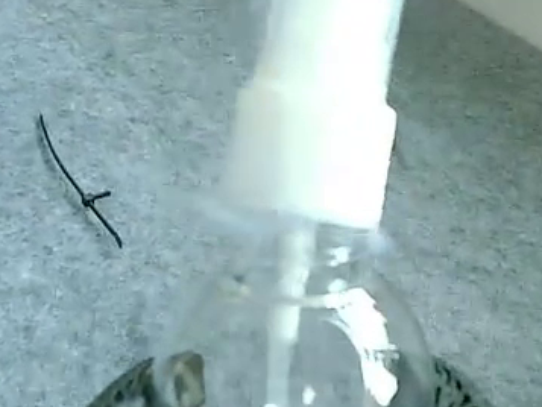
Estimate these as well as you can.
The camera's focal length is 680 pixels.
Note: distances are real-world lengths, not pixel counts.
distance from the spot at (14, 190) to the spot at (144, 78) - 12 cm
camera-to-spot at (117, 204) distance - 32 cm
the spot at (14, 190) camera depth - 32 cm
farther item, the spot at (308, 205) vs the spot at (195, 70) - the spot at (195, 70)
